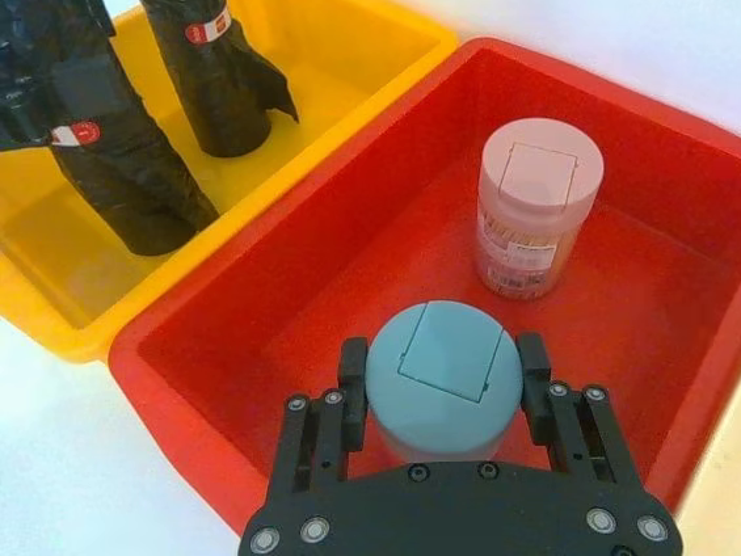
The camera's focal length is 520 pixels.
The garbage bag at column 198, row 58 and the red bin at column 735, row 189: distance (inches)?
Just about 10.7 in.

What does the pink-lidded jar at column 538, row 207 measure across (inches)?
That'd be about 1.8 in.

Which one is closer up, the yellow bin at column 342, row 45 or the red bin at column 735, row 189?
The closer one is the red bin.

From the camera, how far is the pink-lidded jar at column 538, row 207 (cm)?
It's 19.9 cm away.

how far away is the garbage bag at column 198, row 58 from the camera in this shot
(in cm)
About 26.4 cm from the camera.

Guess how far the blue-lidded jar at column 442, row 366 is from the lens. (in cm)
I'd say 14.8 cm.

